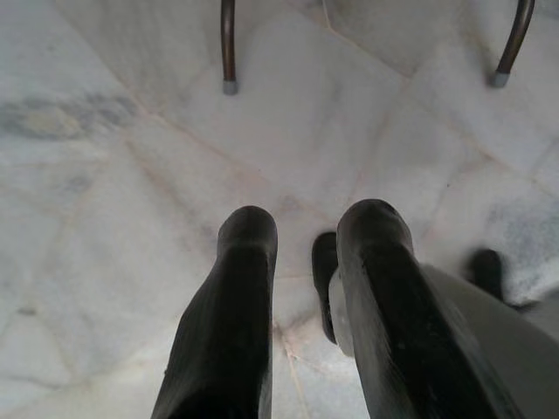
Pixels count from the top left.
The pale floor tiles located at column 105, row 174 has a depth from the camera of 0.593 m.
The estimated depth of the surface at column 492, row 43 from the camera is 0.591 m.
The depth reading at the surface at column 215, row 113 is 0.585 m.
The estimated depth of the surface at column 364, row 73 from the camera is 0.586 m.
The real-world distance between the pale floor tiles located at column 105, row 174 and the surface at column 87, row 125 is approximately 0.085 m.
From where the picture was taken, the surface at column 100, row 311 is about 0.604 m away.
